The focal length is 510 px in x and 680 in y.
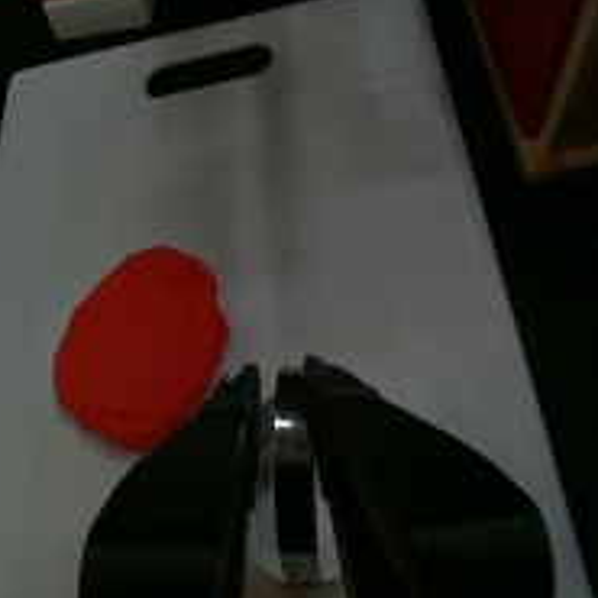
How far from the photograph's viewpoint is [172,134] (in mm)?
299

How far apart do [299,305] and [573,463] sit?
123mm

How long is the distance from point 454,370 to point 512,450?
1.30 inches

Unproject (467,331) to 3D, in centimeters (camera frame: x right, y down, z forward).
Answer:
(7.4, 1.1, 23.1)

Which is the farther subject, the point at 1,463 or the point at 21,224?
the point at 21,224

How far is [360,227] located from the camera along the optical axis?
258 mm

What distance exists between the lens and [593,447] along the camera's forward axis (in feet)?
0.691

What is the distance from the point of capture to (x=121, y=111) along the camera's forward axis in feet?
1.023

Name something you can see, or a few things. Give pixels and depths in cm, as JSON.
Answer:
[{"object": "white cutting board", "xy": [328, 208], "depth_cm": 26.5}, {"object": "flat red dough disc", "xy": [143, 344], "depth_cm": 23.2}]

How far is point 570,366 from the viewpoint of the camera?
0.738 ft

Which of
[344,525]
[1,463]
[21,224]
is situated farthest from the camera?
[21,224]

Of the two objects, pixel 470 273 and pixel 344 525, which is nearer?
pixel 344 525

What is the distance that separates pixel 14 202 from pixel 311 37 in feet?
0.646

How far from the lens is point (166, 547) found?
0.227 feet

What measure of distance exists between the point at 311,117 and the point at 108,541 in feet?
0.818

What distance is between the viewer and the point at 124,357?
9.04 inches

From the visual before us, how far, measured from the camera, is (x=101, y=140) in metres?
0.303

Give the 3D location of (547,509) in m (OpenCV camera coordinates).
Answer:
(0.094, 0.060, 0.198)
